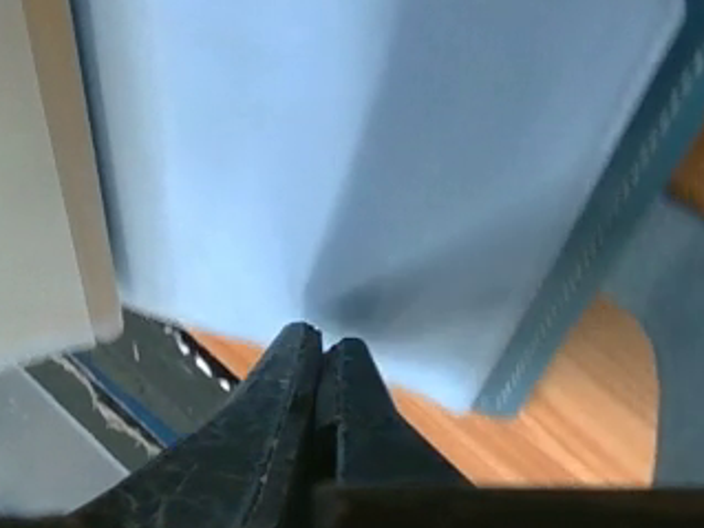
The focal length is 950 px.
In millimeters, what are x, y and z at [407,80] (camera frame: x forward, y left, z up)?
(104, -6, 20)

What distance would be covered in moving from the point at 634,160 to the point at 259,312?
2.73 inches

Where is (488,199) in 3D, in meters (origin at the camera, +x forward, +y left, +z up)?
(0.114, -0.017, 0.008)

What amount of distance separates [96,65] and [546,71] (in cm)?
5.3

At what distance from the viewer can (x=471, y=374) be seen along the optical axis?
0.145m

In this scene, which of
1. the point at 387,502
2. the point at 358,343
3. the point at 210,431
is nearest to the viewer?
the point at 387,502

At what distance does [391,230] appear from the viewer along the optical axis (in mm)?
125

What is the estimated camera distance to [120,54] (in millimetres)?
111

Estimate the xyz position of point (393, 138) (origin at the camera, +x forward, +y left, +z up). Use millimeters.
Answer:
(111, -5, 15)

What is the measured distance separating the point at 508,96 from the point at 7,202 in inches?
2.59

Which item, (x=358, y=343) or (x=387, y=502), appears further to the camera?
(x=358, y=343)

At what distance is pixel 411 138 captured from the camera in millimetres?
110

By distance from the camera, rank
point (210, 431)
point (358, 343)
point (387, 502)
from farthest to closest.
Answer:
1. point (358, 343)
2. point (210, 431)
3. point (387, 502)

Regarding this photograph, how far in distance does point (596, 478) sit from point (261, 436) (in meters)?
0.084

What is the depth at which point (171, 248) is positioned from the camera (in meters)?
0.143

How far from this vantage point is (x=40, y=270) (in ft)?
0.447

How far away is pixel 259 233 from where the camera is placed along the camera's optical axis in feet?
0.440

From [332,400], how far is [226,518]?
0.035 metres

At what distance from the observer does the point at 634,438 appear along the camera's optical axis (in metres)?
0.150

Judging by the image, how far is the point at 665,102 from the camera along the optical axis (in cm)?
9.5

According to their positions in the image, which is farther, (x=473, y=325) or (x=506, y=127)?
(x=473, y=325)

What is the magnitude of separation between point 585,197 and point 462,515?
0.261 ft
